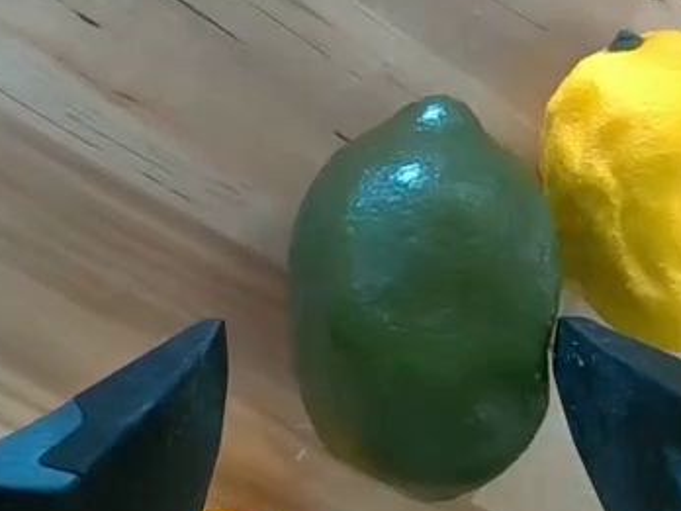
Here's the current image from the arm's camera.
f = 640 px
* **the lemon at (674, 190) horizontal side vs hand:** right
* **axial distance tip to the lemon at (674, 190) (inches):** 0.5
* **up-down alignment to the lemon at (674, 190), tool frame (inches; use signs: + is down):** -0.9
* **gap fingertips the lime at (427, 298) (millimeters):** 10
